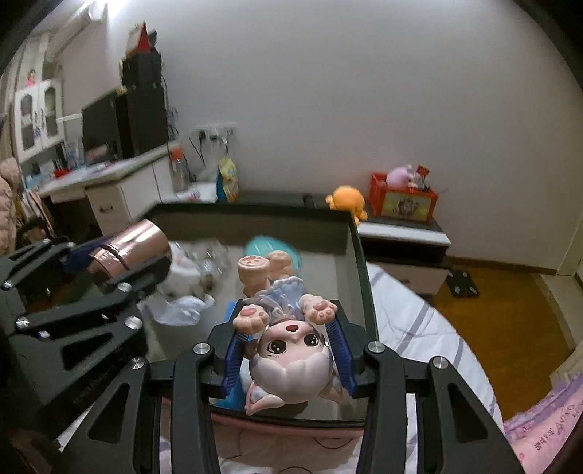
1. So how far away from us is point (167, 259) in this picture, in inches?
5 in.
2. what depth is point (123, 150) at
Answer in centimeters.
83 cm.
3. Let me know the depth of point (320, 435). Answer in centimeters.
10 cm.
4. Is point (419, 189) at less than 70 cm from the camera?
No.
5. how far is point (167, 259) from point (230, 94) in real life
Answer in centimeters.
117 cm.
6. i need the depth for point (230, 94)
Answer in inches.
37 in.
